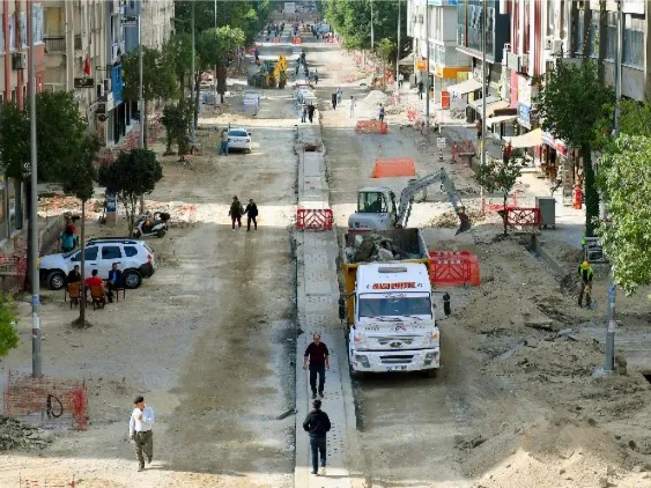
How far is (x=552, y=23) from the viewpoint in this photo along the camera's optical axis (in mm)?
72897

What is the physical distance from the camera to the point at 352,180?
73523 millimetres

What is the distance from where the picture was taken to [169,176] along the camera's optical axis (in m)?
74.3

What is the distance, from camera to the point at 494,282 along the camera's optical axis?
45.9m

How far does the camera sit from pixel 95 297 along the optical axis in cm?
4239

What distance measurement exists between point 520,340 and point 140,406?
537 inches

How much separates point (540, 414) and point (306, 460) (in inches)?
196

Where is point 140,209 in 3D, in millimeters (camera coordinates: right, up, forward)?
(-6993, 1289, 59880)

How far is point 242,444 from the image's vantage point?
95.2ft

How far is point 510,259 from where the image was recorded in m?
50.5

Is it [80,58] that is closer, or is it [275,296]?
[275,296]

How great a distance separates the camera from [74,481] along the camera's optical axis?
25838 mm

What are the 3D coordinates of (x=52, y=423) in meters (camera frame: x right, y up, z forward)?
(-5.14, -3.39, 29.81)

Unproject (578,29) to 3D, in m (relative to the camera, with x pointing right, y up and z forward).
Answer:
(10.60, 8.98, 66.59)

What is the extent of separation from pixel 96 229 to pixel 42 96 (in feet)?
43.4

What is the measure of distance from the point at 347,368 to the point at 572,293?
11.1m

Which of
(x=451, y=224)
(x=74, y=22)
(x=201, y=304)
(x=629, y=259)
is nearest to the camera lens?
(x=629, y=259)

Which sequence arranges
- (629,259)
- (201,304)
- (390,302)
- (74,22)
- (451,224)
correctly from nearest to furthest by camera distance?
(629,259), (390,302), (201,304), (451,224), (74,22)

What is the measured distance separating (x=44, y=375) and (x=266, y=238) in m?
22.0

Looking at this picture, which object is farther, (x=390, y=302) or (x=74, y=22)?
(x=74, y=22)

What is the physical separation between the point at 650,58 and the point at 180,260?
55.2 ft

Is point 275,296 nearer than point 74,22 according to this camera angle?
Yes

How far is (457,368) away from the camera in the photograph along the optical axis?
116 feet
